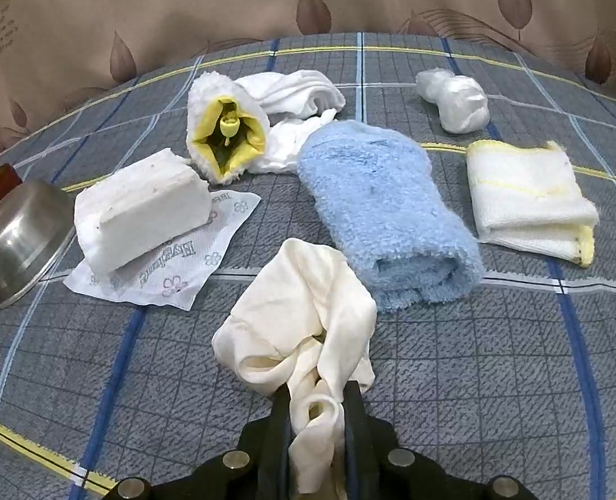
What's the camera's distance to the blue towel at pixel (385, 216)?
0.131 m.
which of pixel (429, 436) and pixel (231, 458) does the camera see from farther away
Pixel (429, 436).
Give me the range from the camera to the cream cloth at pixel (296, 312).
0.109 m.
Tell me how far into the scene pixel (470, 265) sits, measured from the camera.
0.121 m.
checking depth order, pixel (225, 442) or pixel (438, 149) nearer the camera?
Pixel (225, 442).
